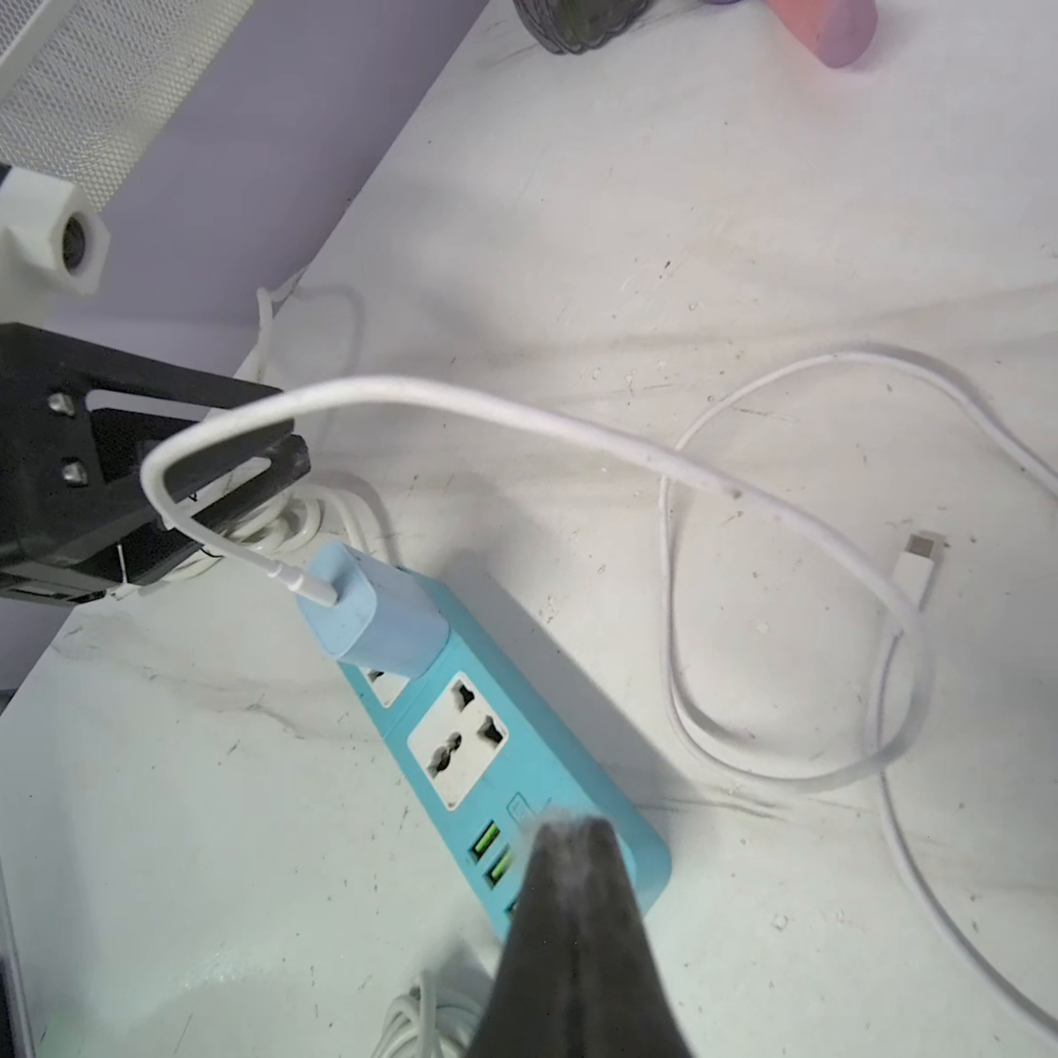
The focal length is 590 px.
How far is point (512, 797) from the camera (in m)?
0.201
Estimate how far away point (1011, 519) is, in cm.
19.1
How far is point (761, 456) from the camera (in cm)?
23.6
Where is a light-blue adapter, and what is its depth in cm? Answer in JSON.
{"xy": [370, 614], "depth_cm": 20.7}
